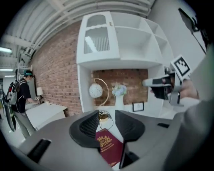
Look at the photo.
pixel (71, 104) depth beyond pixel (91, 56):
400 mm.
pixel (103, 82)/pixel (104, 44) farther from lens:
Pixel (103, 82).
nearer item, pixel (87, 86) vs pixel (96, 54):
Pixel (96, 54).
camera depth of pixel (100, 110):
565 mm.
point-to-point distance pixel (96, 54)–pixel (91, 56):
39 mm.
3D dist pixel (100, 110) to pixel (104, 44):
636 mm.
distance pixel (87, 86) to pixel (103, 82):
238 mm.
